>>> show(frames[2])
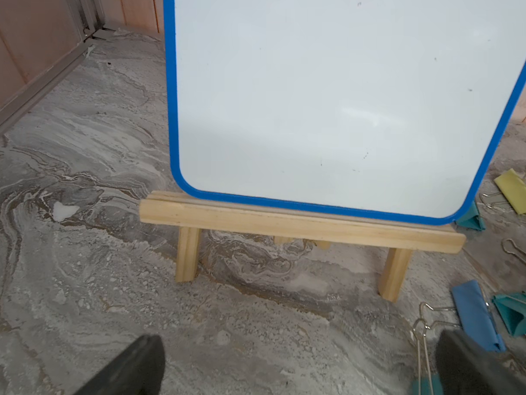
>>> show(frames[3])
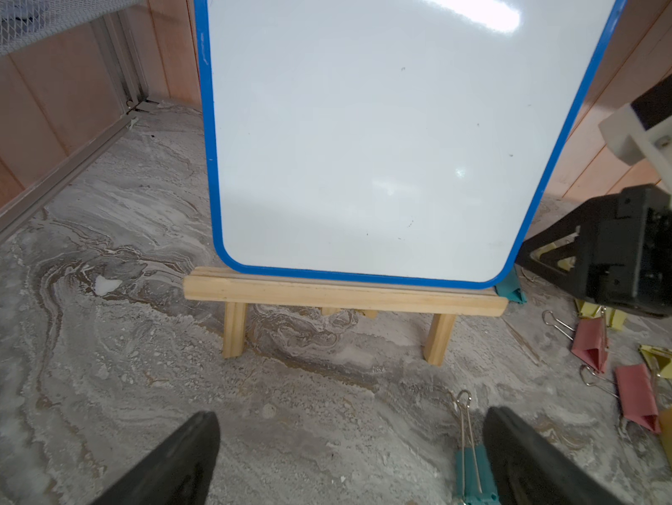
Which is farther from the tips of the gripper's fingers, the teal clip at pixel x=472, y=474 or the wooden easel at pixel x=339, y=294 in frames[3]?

teal clip

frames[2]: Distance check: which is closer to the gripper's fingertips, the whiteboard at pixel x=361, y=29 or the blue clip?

whiteboard

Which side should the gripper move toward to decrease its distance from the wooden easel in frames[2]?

left

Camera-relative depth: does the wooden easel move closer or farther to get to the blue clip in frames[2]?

farther

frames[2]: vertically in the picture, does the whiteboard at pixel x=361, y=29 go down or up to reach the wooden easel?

down

